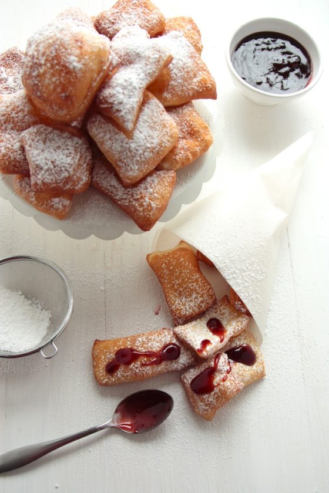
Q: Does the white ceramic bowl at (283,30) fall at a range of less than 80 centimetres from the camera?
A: yes
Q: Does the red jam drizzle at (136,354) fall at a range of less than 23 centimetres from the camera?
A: no
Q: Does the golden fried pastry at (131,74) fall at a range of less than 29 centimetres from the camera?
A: no
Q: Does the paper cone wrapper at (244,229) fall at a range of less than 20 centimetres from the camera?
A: no
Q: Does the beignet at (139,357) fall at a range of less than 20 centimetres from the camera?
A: no
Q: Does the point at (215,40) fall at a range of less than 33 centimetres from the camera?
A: no
